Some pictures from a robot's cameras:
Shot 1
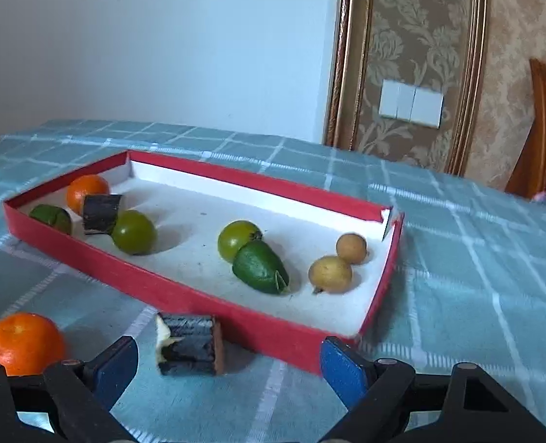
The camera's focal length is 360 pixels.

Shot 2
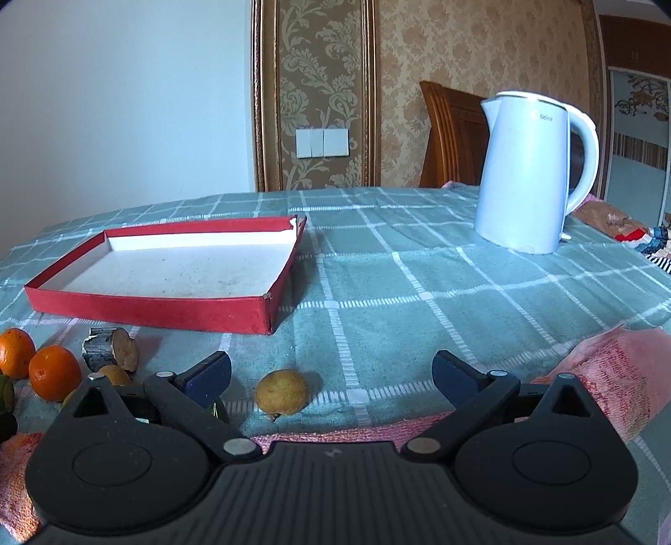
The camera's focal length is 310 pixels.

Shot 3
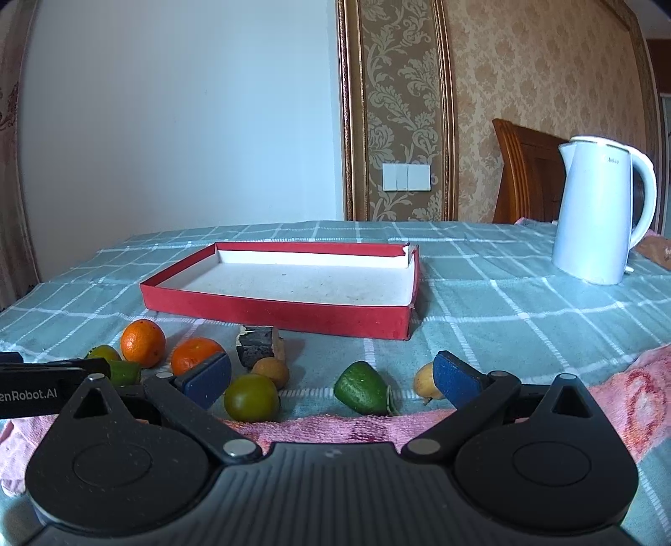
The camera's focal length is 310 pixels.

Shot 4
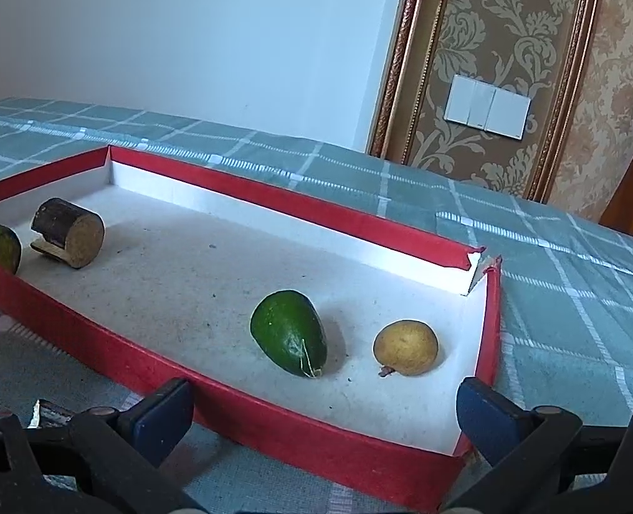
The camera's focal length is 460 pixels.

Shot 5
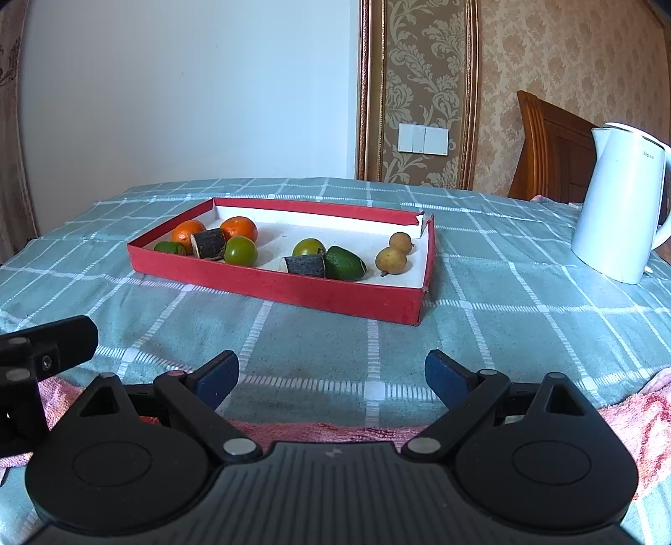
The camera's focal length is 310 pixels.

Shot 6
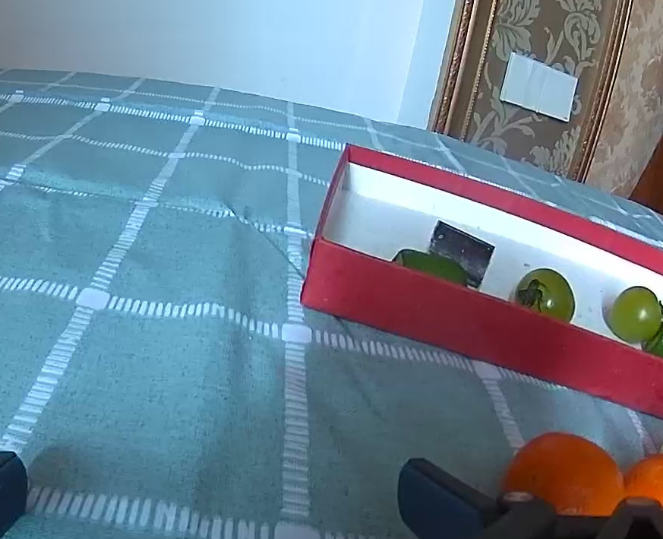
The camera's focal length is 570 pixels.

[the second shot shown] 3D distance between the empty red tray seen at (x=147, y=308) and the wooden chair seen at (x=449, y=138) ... 1091 millimeters.
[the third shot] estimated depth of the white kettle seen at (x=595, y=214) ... 346 millimeters.
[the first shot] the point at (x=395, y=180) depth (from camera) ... 528 millimeters.
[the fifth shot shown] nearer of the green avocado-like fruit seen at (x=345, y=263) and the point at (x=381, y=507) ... The point at (x=381, y=507).
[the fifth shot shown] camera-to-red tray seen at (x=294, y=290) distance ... 249 millimeters.
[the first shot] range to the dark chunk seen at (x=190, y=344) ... 156 millimeters.
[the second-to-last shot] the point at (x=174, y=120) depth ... 780 millimeters.
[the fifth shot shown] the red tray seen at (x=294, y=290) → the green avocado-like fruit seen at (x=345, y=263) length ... 60 millimeters.
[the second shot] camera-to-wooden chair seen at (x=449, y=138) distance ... 989 millimeters.
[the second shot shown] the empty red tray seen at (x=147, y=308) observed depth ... 219 millimeters.
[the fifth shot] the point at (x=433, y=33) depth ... 695 millimeters.
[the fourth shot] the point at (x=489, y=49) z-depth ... 752 millimeters.
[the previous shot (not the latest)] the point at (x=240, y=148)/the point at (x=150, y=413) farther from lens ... The point at (x=240, y=148).
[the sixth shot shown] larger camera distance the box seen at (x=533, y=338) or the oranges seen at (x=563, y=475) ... The box.
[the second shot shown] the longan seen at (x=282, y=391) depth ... 159 millimeters.
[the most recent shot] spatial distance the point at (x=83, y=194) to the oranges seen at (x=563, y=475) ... 284 millimeters.
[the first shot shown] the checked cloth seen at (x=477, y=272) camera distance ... 318 millimeters.
